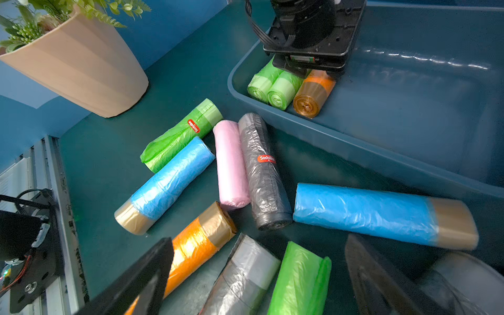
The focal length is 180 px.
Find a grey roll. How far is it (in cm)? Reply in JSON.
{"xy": [245, 278], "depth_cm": 17.2}
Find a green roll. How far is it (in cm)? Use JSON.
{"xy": [300, 278], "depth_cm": 16.4}
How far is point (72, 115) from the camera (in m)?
0.499
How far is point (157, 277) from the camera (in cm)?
8.4
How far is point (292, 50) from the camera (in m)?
0.201
